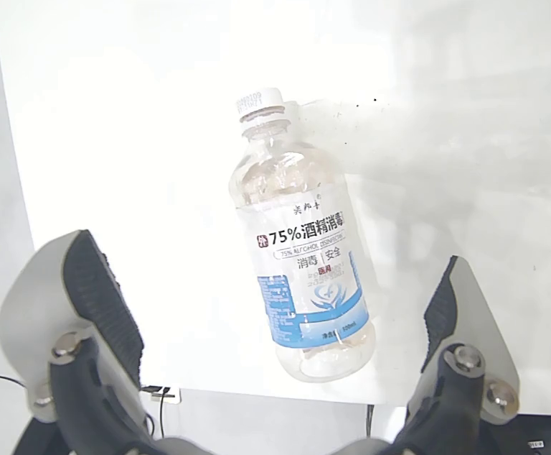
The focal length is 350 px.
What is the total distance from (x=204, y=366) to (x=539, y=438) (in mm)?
676

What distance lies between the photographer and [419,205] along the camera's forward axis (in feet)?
0.771

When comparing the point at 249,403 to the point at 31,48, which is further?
the point at 249,403

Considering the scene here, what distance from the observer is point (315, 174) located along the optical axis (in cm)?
19.2

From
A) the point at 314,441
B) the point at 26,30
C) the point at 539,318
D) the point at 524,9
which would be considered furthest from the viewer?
the point at 314,441

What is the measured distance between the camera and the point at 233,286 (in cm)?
27.3

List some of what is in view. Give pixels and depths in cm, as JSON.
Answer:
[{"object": "bottle", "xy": [300, 249], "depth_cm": 18.8}, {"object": "counter", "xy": [151, 3], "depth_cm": 24.8}]

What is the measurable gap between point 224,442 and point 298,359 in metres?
1.050

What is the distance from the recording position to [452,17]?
211 mm

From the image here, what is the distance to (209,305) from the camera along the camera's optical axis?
281mm

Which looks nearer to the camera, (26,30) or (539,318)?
(539,318)

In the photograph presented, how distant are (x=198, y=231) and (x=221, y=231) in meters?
0.019

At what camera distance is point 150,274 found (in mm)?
288

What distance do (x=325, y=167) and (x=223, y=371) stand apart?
197 mm

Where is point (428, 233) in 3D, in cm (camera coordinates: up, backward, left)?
(-0.4, -23.7, -10.6)

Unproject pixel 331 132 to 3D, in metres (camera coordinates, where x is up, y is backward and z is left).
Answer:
(0.065, -0.239, -0.038)

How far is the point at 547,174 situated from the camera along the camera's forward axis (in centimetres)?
21.4

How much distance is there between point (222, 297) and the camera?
277mm
